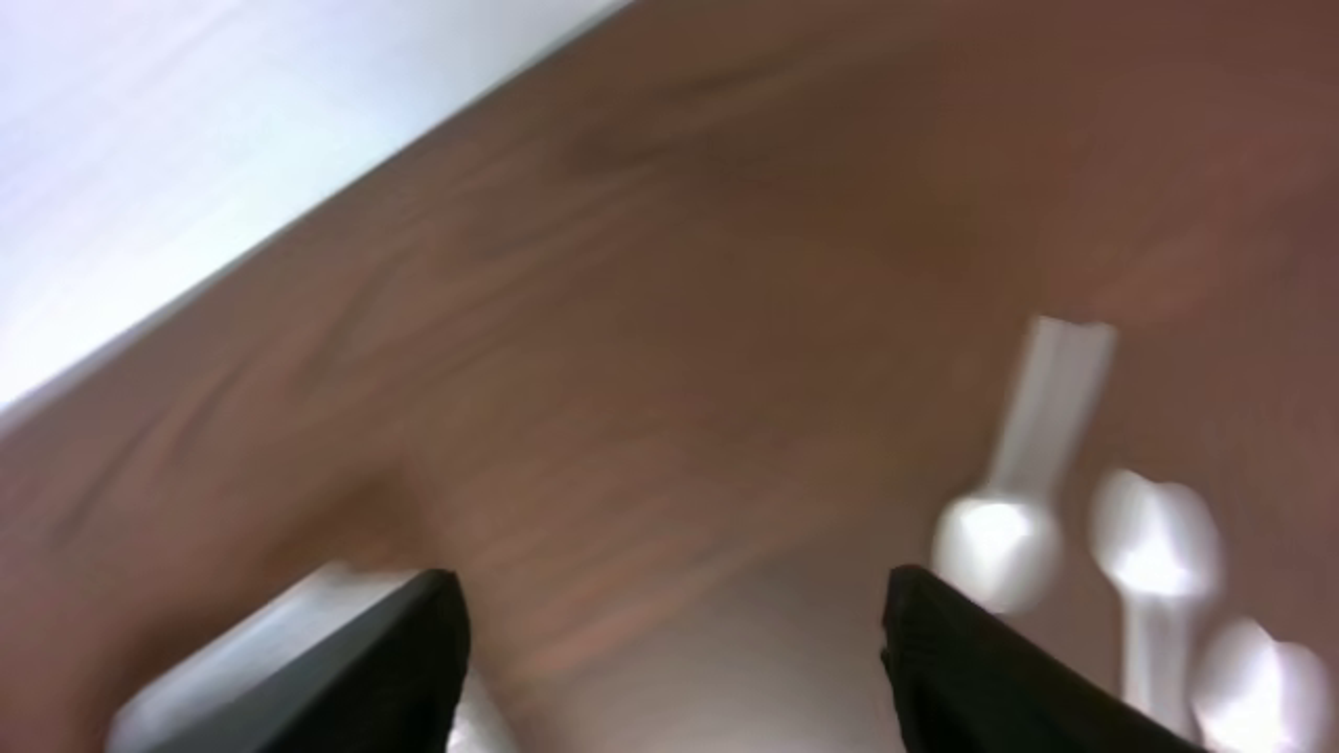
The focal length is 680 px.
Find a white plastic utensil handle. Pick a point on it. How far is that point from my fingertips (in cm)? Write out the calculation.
Where the fingertips would meet: pixel (661, 623), depth ~ 9.5 cm
White plastic utensil handle: pixel (1068, 358), depth ~ 37.4 cm
Forward = object depth - fingertip depth = 37.4 - 9.5 = 27.9 cm
Right of the fingertips ~ 22.5 cm
Down from the fingertips ~ -4.3 cm
Distance = sqrt(forward**2 + right**2 + down**2) = sqrt(27.9**2 + 22.5**2 + (-4.3)**2) = 36.1 cm
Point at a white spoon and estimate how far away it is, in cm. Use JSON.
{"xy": [1262, 689], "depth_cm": 33.4}
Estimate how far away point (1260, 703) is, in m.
0.333
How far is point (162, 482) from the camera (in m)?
0.451
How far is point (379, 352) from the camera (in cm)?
44.1
